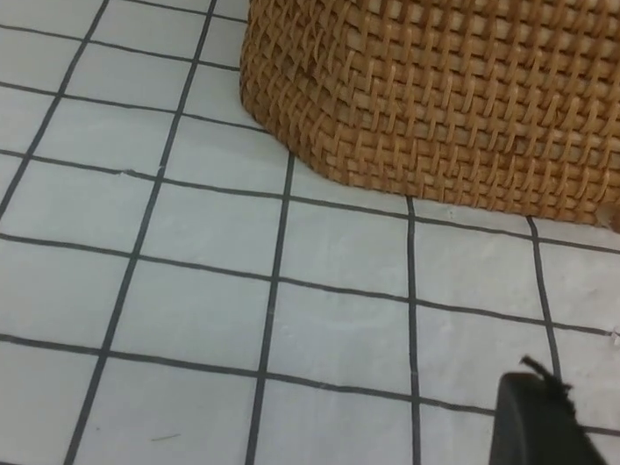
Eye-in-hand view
pixel x=330, y=190 / the basket @ x=538, y=61 distance: 90 millimeters.
distance from camera to the basket @ x=538, y=61: 266 millimeters.
pixel x=368, y=421 camera depth: 238 millimeters.
camera range to pixel x=530, y=366: 263 millimeters.
range to pixel x=239, y=4: 394 millimeters.
